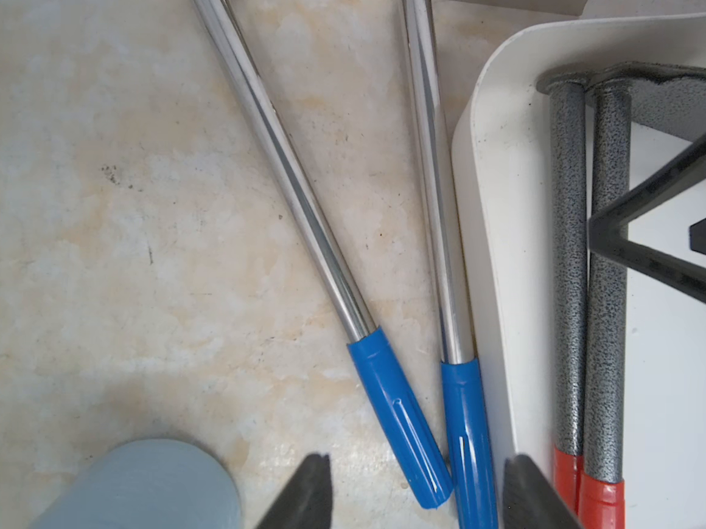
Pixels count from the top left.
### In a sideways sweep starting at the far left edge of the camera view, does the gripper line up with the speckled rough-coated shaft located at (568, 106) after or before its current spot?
after

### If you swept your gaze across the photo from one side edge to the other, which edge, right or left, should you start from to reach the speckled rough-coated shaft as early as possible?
right

